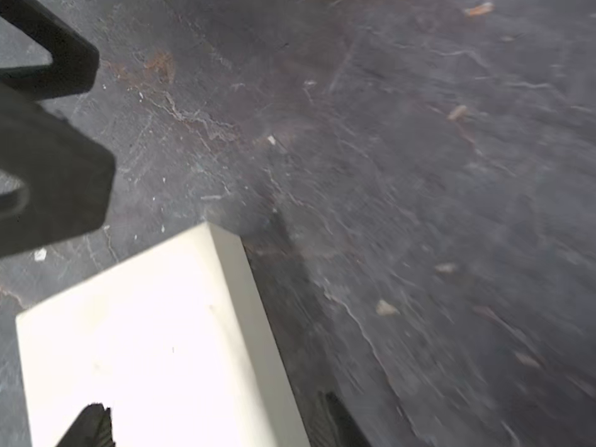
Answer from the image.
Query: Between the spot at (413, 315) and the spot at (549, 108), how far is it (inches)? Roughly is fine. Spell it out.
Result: Three inches.
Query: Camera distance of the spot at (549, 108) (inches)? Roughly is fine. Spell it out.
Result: Seven inches.
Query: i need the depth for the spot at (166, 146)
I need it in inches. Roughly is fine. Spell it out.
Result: Eight inches.
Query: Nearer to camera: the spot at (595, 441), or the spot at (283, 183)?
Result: The spot at (595, 441).
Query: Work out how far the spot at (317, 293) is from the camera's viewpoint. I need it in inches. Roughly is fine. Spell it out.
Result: Seven inches.
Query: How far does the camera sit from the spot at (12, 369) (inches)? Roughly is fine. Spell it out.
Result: Eight inches.
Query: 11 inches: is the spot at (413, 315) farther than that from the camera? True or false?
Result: False.
